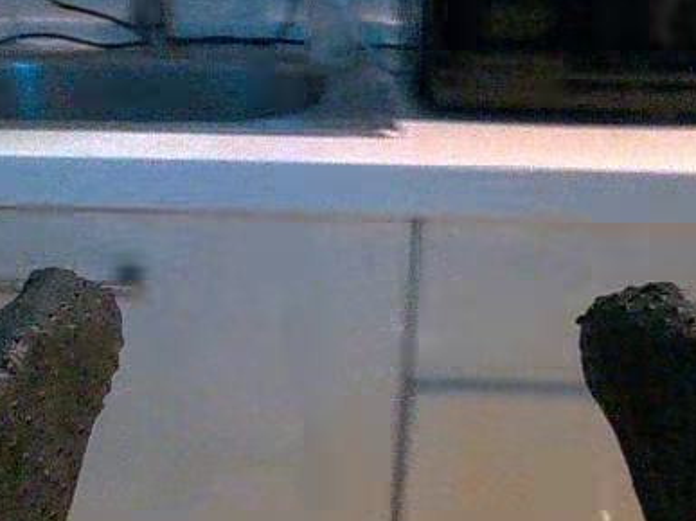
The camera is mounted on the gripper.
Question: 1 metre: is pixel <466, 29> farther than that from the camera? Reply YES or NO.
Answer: NO.

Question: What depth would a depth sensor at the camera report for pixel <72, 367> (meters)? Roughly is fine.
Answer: 0.08

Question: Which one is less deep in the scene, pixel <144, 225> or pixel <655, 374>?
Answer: pixel <655, 374>

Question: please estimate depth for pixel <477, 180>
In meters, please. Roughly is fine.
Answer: 0.45

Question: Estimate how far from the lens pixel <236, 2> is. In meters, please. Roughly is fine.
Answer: 0.91

